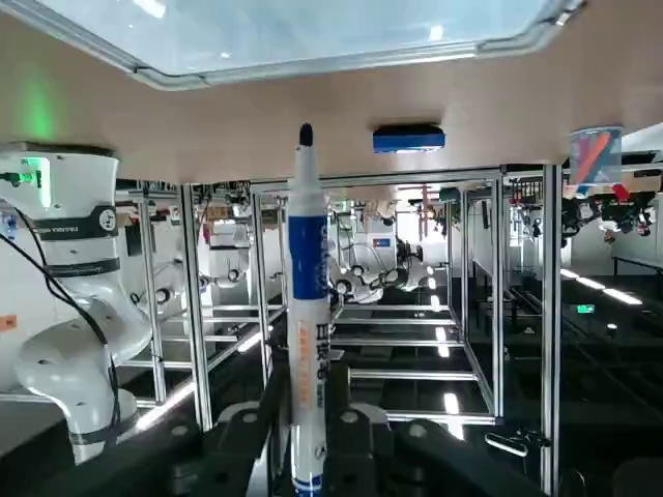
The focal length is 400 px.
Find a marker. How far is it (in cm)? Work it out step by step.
Location: (307, 206)
Opposite edges: (289, 310), (328, 309)
Apparent span = √((328 − 289)² + (310 − 309)²) = 39 px
True span ≈ 1.3 cm
Distance from the camera = focal length × true span ÷ apparent span = 400 × 1.3 ÷ 39 = 13.3 cm
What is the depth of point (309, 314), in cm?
13.3
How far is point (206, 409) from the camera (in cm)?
156.5
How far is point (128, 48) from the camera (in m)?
0.260
